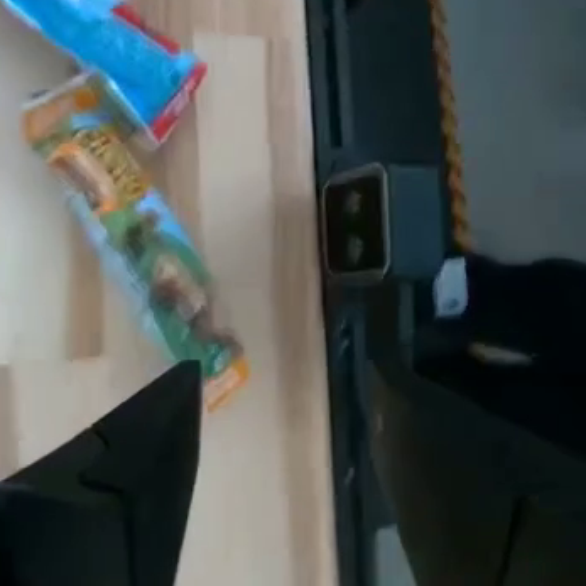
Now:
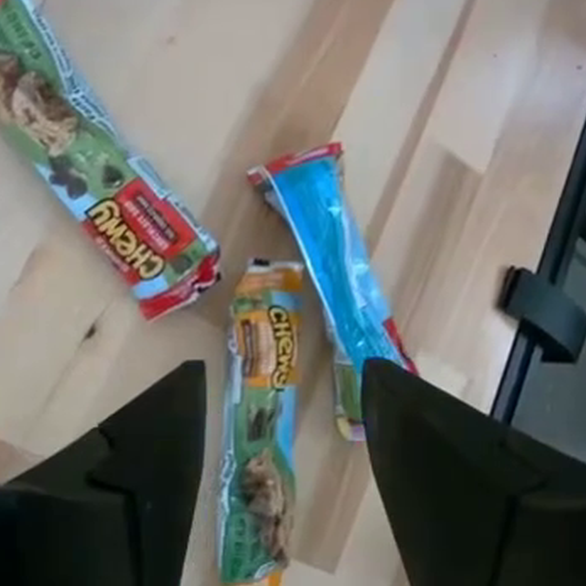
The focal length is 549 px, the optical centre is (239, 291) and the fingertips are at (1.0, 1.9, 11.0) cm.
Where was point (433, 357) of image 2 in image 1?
[212, 30]
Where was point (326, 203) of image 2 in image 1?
out of view
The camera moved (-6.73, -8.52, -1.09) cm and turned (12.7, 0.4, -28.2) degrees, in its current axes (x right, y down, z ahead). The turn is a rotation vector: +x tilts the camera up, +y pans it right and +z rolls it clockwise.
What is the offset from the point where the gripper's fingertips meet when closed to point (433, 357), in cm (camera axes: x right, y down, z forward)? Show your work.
In image 1: (212, 30)
Lens distortion: small
With the camera's turn undone = (212, 30) rotated by (-12.7, -0.4, 28.2) degrees = (300, 178)
Parallax in y = 178 - 357 = -179 px
Pixels from centre = 178 - 291 = -113 px
Depth = (focal length * move down - pixels from centre * move ahead) / parallax = (549 * (-8.52) - (-113) * (-1.09)) / (-179) = (-4677.48 - 123.17) / (-179) = -4800.65 / (-179) = 26.8 cm
Right of the camera = (x - centre x) * depth / focal length = (433 - 239) * 26.8 / 549 = 9.5 cm
Down from the camera = (y - centre y) * depth / focal length = (357 - 291) * 26.8 / 549 = 3.2 cm
Offset = (right, down, depth) - fingertips = (9.5, 3.2, 26.8) - (1.0, 1.9, 11.0) = (8.5, 1.3, 15.8) cm
Between the fingers? no
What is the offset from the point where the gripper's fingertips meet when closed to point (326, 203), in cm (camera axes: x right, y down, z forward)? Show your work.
In image 1: out of view, so can't triangulate
Depth by eye ≈ 22.8 cm
Right of the camera = (x - centre x) * depth / focal length = (326 - 239) * 22.8 / 549 = 3.6 cm
Down from the camera = (y - centre y) * depth / focal length = (203 - 291) * 22.8 / 549 = -3.7 cm
Offset = (right, down, depth) - fingertips = (3.6, -3.7, 22.8) - (1.0, 1.9, 11.0) = (2.6, -5.6, 11.8) cm
Between the fingers? no
